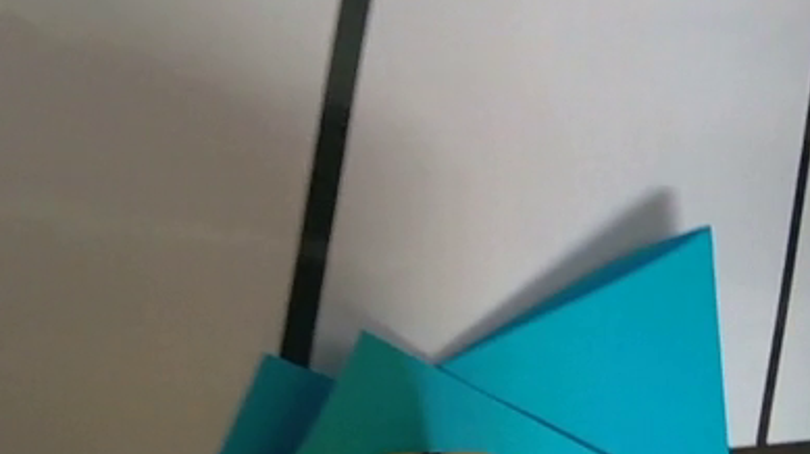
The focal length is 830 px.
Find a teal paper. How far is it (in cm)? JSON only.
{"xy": [613, 363], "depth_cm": 11.4}
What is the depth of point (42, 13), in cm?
6.7
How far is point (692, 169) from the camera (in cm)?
12.6
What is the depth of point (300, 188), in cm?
8.3
